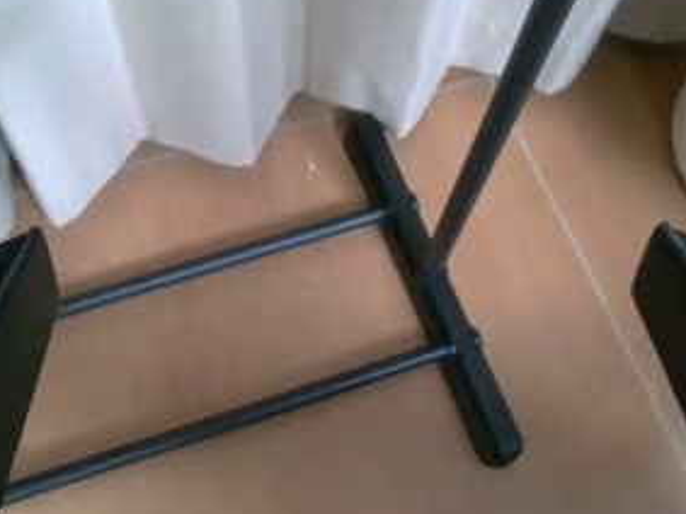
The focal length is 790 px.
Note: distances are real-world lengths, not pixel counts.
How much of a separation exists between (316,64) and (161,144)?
199 mm

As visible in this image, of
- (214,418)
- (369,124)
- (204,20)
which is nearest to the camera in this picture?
(204,20)

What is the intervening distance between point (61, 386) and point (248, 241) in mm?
246

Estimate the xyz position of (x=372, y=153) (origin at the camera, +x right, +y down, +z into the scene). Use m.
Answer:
(0.030, -0.114, 0.893)

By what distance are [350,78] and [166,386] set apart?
1.229 feet

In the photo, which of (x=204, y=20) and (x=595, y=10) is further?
(x=595, y=10)

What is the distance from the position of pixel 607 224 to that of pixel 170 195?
0.488 m

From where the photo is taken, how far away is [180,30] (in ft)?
2.208

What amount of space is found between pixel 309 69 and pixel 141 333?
0.336 meters

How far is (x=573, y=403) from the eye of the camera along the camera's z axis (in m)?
0.812

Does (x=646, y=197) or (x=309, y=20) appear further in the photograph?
(x=646, y=197)

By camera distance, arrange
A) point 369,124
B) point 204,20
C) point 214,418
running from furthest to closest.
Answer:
point 369,124 → point 214,418 → point 204,20

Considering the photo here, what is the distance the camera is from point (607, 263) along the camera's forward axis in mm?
887

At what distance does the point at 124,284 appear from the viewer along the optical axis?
80.8 centimetres

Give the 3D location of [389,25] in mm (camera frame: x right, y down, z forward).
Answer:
(41, -216, 753)

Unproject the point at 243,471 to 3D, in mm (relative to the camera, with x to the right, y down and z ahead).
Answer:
(-97, 207, 753)

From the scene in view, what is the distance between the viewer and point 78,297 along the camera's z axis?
0.797 metres

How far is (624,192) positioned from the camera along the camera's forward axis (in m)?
0.931

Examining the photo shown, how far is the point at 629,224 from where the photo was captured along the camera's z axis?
2.993 feet

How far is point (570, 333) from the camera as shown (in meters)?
0.846

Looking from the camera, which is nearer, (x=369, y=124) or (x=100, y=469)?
(x=100, y=469)

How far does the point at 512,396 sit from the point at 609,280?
0.178m

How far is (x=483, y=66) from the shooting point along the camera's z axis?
94.2 cm
